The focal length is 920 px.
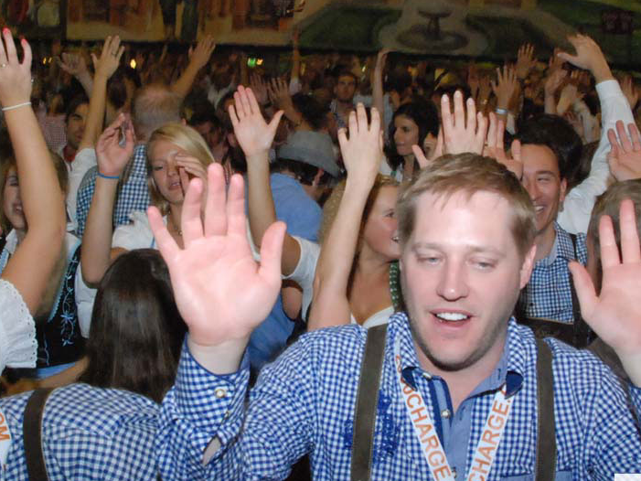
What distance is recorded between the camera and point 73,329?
11.7ft

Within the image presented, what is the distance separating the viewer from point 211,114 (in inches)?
245

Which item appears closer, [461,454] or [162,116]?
[461,454]

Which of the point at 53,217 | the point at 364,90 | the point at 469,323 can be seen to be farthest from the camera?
the point at 364,90

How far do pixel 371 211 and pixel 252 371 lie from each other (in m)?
0.98

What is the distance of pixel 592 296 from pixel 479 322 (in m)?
0.22

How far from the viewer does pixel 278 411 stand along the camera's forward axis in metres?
1.83

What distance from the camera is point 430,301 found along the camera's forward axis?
1828mm

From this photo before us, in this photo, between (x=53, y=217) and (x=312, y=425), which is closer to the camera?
(x=312, y=425)

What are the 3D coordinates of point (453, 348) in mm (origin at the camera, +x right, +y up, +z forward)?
(258, -211, 1820)

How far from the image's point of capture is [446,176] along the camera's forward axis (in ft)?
6.21

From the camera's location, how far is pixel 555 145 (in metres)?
4.50

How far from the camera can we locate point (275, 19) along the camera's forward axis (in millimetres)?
17985

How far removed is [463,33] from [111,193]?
1511cm

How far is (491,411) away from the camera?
1.89 metres

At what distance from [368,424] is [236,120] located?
1.71 metres

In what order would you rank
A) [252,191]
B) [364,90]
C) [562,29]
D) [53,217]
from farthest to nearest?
[562,29] → [364,90] → [252,191] → [53,217]

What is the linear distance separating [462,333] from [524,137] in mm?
2664

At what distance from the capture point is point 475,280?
182 cm

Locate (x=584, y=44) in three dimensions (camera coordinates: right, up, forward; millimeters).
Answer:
(1227, 912, 4266)

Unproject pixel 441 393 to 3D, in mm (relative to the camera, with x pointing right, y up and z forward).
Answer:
(247, -314, 1919)

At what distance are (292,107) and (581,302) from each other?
5.81 m

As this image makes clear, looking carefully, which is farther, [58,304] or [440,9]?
[440,9]
